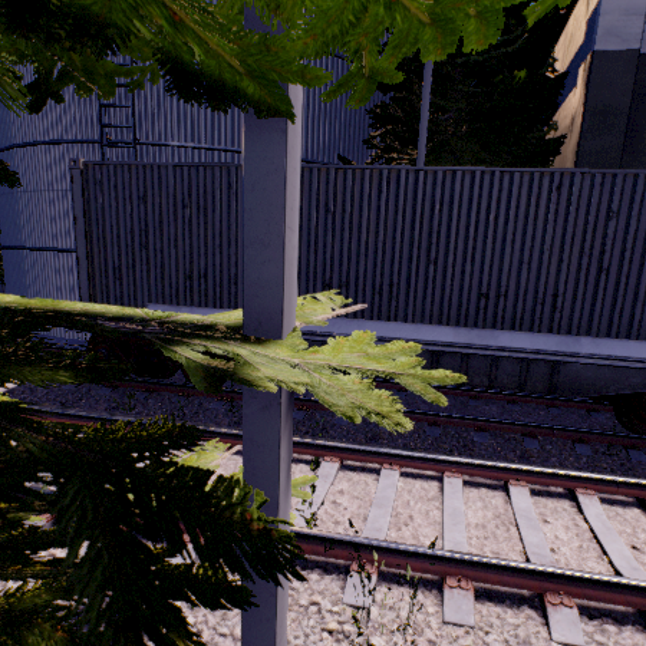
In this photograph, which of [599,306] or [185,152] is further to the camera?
[185,152]

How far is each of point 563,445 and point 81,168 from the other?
939cm

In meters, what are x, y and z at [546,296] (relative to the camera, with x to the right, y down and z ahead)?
(3.44, -0.38, 6.91)

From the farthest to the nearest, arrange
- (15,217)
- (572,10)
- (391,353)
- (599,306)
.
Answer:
(15,217) → (572,10) → (599,306) → (391,353)

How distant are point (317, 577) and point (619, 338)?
5806 millimetres

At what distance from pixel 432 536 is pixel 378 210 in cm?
500

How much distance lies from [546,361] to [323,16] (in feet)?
22.1

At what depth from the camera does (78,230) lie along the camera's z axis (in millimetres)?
8820

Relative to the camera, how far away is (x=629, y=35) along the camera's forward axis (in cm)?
1016

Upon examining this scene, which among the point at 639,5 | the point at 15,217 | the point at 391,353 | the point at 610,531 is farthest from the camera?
the point at 15,217

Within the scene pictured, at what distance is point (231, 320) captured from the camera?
209 centimetres

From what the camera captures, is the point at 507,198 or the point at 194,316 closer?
the point at 194,316

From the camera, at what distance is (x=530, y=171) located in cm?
681

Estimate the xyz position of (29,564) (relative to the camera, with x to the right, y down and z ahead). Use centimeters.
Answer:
(-97, 81, 151)

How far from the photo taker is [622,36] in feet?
33.5

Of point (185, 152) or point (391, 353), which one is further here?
point (185, 152)

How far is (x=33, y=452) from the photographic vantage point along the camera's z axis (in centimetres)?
82

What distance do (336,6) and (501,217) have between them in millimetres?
6380

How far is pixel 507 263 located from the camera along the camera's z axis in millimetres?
6997

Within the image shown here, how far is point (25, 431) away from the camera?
0.88m

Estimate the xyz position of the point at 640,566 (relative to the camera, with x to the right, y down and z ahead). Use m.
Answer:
(2.94, 2.25, 3.82)

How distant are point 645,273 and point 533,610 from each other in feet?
17.6

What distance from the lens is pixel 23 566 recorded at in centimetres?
150
